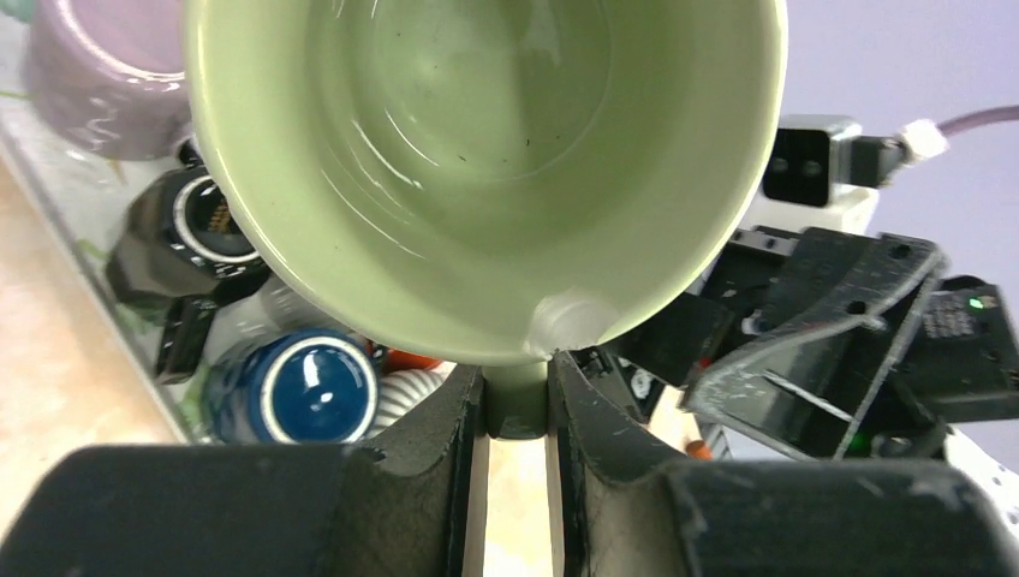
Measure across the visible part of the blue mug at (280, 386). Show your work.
Physical size ≈ 11.1 cm
Opposite edges: (204, 388), (376, 384)
Size in pixels = √((376 − 204)² + (388 − 384)²) = 172 px
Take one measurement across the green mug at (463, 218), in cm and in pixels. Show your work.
Physical size ≈ 9.5 cm
Opposite edges: (236, 218), (739, 218)
Size in pixels = 739 − 236 = 503 px
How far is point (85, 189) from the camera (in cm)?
31.5
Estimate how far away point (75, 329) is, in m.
0.30
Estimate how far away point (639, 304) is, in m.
0.11
